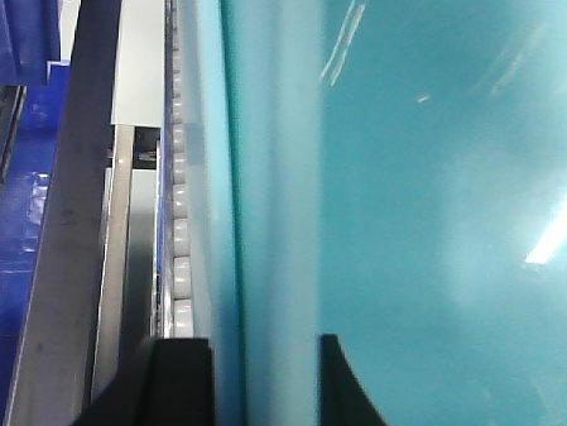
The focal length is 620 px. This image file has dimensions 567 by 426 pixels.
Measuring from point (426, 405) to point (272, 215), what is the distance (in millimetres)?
162

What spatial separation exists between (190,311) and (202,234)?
0.380 m

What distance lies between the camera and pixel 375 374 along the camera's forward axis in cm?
24.2

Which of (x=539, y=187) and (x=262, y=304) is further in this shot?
(x=539, y=187)

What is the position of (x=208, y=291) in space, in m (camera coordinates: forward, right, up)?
(0.108, -0.013, -0.014)

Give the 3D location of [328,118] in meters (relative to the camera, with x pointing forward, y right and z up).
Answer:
(0.240, 0.017, 0.036)

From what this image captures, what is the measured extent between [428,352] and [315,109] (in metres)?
0.099

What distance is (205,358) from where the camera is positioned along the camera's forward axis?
10.2 centimetres

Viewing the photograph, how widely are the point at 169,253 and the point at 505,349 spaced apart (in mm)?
331

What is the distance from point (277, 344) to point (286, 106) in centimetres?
3.9

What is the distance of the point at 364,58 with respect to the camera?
0.795 ft

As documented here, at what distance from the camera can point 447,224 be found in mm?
239

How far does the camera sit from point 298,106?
11.5 centimetres

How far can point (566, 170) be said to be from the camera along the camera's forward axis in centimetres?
23.5

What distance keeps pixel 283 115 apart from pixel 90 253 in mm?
301

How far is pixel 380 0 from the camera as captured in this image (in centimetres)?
24.1

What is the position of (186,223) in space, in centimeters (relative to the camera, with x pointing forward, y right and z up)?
(52.8, -8.3, -0.9)

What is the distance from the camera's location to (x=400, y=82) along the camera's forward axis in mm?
241

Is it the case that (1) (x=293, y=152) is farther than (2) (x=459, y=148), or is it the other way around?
(2) (x=459, y=148)

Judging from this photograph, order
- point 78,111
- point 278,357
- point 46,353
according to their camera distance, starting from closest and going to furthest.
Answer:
point 278,357 → point 46,353 → point 78,111

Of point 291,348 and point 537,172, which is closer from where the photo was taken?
point 291,348

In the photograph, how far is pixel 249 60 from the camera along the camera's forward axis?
10.7 centimetres

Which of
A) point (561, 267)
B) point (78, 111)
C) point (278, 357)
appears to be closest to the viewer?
point (278, 357)
